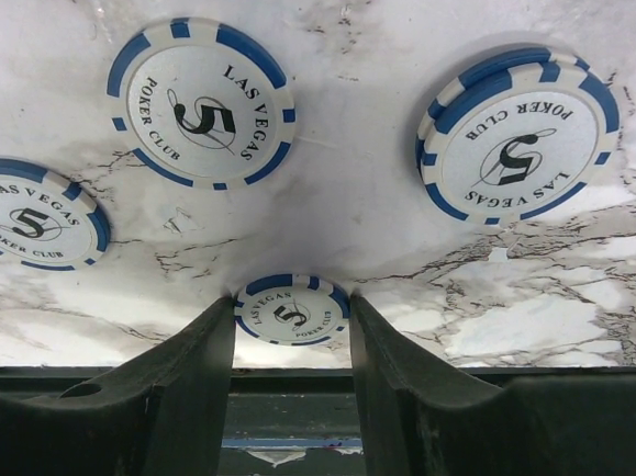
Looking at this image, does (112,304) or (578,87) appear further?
(112,304)

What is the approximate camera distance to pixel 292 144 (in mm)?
103

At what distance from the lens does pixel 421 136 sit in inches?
3.74

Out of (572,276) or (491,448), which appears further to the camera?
(572,276)

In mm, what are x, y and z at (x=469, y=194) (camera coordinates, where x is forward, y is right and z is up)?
(102, 35, 10)

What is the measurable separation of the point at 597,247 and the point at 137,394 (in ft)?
0.426

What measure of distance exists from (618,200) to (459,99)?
2.47 inches

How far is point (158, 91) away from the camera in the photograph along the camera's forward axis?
91mm

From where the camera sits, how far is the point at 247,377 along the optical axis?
19.9 cm

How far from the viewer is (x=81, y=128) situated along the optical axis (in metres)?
0.099

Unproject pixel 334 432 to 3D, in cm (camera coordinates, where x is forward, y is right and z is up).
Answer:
(24.2, 0.9, -11.1)

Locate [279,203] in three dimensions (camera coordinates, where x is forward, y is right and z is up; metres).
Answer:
(0.116, -0.010, 0.009)

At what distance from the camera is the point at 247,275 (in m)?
0.138

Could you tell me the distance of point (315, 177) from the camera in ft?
0.359

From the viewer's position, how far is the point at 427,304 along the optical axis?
0.150m

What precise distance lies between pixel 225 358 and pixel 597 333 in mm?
140

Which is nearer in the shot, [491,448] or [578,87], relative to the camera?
[491,448]

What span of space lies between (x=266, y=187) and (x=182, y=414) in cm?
5.7

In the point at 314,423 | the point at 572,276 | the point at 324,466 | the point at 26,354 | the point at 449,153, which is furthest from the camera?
the point at 324,466

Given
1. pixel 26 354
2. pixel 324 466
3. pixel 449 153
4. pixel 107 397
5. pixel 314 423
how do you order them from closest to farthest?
pixel 107 397 → pixel 449 153 → pixel 26 354 → pixel 314 423 → pixel 324 466

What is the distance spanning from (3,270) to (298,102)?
0.368ft

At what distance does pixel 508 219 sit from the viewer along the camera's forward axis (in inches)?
4.29

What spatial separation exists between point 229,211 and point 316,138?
33mm
